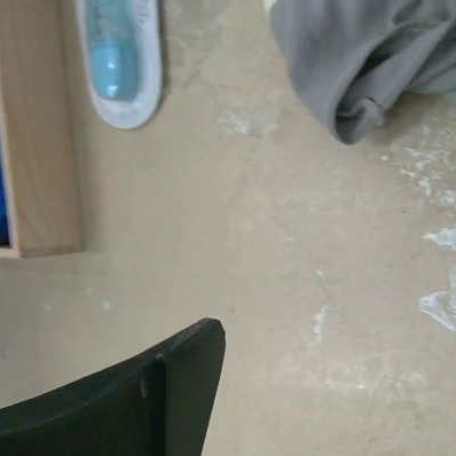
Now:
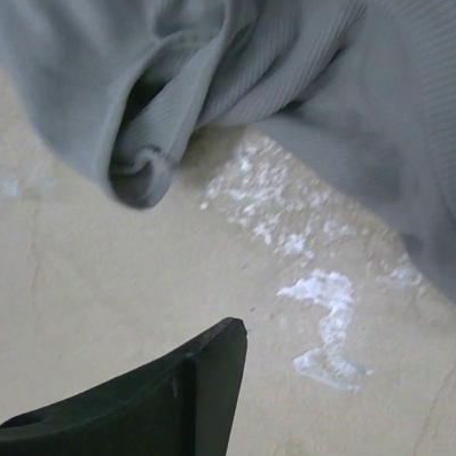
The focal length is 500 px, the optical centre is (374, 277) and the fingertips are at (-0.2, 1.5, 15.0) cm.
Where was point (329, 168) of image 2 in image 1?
out of view
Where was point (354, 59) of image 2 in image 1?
out of view
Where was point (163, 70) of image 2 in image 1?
[393, 46]
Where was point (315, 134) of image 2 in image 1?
out of view
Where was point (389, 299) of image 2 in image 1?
out of view
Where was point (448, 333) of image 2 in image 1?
out of view
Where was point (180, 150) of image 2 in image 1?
[389, 102]
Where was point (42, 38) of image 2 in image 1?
[317, 14]
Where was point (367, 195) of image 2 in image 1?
out of view
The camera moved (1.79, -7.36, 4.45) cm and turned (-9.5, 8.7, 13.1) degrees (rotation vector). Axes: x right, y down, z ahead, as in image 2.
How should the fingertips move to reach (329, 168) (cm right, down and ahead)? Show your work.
In image 1: out of view, so can't triangulate
Estimated depth: about 17.6 cm
Right of the camera = (x - centre x) * depth / focal length = (329 - 374) * 17.6 / 500 = -1.6 cm
Down from the camera = (y - centre y) * depth / focal length = (168 - 277) * 17.6 / 500 = -3.8 cm
Offset = (right, down, depth) - fingertips = (-1.6, -3.8, 17.6) - (-0.2, 1.5, 15.0) = (-1.4, -5.3, 2.6) cm
Would closing now pinch that exact spot? no
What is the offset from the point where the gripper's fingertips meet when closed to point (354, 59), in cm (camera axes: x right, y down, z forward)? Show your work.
In image 1: out of view, so can't triangulate
Estimated depth: about 16.8 cm
Right of the camera = (x - centre x) * depth / focal length = (354 - 374) * 16.8 / 500 = -0.7 cm
Down from the camera = (y - centre y) * depth / focal length = (59 - 277) * 16.8 / 500 = -7.3 cm
Offset = (right, down, depth) - fingertips = (-0.7, -7.3, 16.8) - (-0.2, 1.5, 15.0) = (-0.5, -8.8, 1.8) cm
Would closing now pinch that exact spot? no
